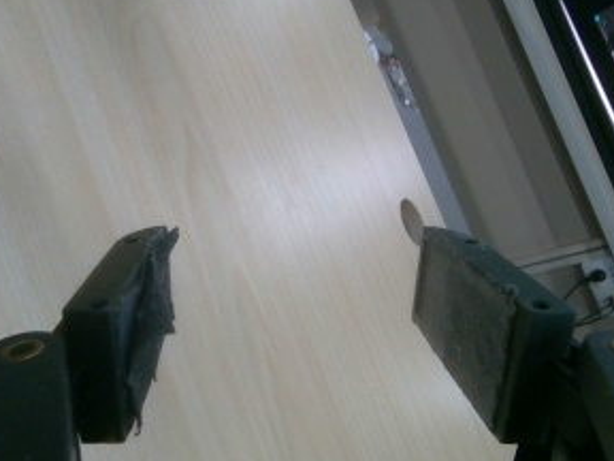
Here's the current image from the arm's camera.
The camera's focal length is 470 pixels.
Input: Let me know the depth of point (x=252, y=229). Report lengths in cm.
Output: 28.0 centimeters
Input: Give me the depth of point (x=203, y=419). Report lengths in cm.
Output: 21.0 centimeters
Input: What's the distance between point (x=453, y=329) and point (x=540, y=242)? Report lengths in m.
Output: 1.111 meters
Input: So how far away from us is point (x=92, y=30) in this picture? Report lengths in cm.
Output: 22.2 centimeters
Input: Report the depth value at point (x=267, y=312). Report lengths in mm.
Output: 269 millimeters
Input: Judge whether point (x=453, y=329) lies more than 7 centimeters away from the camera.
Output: yep
